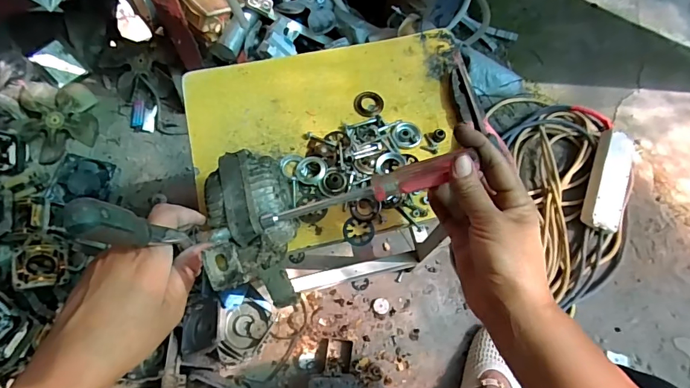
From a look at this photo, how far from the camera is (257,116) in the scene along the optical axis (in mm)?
480

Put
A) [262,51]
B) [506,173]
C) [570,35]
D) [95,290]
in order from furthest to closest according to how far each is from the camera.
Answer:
[570,35] → [262,51] → [506,173] → [95,290]

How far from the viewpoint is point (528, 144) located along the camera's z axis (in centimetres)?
97.4

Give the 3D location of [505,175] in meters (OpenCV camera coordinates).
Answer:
(0.124, -0.015, 0.332)

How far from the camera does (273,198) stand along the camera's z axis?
1.177 ft

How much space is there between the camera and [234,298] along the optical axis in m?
0.709

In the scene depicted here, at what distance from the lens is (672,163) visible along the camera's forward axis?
1.012m

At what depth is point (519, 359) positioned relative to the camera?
0.300 meters

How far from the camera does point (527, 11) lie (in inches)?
45.41

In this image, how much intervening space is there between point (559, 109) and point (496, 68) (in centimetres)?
20.0

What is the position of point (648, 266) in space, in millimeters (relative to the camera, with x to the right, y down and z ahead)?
(625, 150, 883)

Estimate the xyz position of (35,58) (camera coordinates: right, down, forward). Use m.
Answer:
(-0.648, -0.285, 0.897)

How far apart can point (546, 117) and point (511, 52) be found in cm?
24.2

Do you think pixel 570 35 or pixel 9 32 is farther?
pixel 570 35

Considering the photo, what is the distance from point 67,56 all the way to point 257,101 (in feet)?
2.303

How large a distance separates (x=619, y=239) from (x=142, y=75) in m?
1.087

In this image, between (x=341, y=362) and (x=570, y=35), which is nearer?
(x=341, y=362)

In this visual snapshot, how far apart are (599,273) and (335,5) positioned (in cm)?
81.6

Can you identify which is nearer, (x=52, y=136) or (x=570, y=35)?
(x=52, y=136)

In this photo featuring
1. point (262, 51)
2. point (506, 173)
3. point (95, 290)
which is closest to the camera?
point (95, 290)

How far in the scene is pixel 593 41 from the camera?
3.771ft

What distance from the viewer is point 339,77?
506 millimetres

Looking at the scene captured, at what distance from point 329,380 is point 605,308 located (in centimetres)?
57.1
